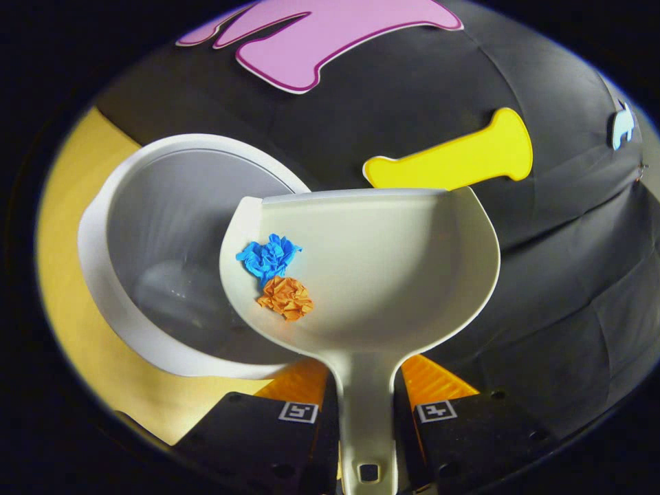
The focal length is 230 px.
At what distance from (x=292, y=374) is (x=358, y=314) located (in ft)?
0.22

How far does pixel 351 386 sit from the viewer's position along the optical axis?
0.09m

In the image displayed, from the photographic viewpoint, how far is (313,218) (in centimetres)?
17.7

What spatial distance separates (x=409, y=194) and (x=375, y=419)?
0.585ft

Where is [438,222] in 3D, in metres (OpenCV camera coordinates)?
(0.088, -0.024, 0.163)

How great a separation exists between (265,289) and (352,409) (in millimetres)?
104

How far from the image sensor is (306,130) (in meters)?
0.27

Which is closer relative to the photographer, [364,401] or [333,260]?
[364,401]

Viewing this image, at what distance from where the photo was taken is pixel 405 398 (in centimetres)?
7.2

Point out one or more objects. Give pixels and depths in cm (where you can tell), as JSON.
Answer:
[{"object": "bin", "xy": [149, 254]}, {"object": "orange paper ball", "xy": [285, 297], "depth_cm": 14.8}, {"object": "blue paper ball", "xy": [268, 254], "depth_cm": 15.9}, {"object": "dustpan", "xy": [376, 275], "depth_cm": 15.7}]

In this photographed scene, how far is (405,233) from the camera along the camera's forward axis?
0.16m

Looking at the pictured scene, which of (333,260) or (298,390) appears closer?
(298,390)

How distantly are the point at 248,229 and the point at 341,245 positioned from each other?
77 mm

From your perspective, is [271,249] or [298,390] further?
[271,249]

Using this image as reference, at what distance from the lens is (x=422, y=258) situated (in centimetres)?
15.6

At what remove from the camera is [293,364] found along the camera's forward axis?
0.368 ft

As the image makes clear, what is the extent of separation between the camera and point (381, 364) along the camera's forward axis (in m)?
0.10

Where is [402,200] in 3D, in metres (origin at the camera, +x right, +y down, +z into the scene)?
(0.059, -0.045, 0.172)
